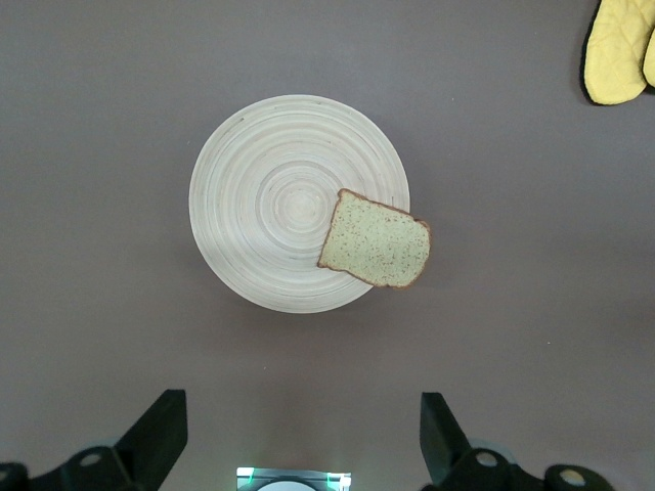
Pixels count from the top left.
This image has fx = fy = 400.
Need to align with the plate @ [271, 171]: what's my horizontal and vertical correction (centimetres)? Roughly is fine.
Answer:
left by 7, up by 14
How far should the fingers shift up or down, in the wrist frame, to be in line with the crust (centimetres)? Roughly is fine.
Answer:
up by 11
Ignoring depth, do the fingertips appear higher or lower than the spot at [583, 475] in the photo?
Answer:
higher
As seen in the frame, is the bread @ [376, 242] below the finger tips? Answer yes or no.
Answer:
no
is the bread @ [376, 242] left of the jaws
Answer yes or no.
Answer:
no
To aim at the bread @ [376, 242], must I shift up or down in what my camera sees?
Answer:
up
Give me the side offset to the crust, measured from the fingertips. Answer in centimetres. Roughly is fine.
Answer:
right by 3
